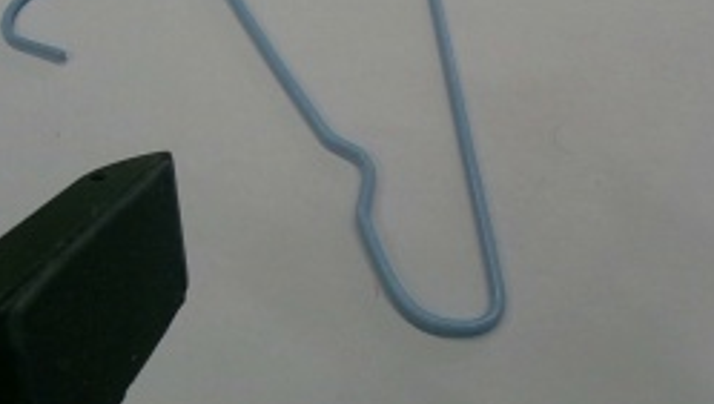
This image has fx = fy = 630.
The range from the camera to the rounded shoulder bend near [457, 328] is 18.8cm.
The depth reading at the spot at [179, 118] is 25.2cm.
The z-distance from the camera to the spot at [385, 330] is 19.4cm.
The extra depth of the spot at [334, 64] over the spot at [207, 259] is 3.5cm.
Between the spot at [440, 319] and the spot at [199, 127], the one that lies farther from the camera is the spot at [199, 127].
